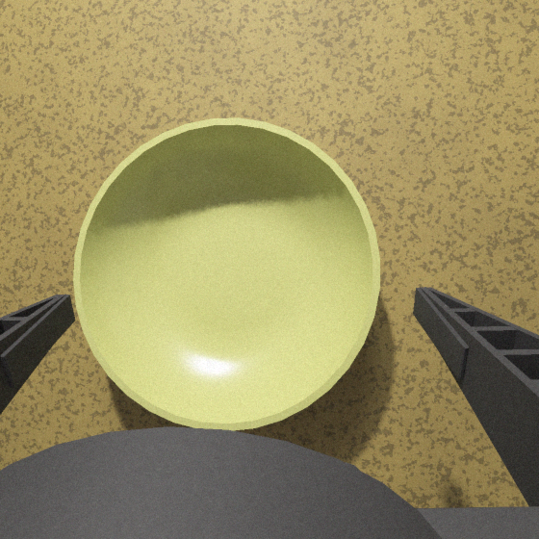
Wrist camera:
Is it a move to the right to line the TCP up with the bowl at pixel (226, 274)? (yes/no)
No.

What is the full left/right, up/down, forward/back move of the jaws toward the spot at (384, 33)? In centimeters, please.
Approximately 6.4 cm to the right, 9.2 cm up and 10.8 cm forward.

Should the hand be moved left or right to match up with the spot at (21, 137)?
Should be left.

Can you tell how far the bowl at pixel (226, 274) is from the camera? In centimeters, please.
Estimated at 19.9 cm.

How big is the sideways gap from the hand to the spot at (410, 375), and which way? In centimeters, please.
That's 7.3 cm to the right.

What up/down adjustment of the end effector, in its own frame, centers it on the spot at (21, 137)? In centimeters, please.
Estimate: 4.4 cm up.

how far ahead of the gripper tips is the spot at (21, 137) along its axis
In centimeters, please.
Around 11.2 cm forward.

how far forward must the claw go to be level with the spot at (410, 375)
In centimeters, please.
3.8 cm forward.

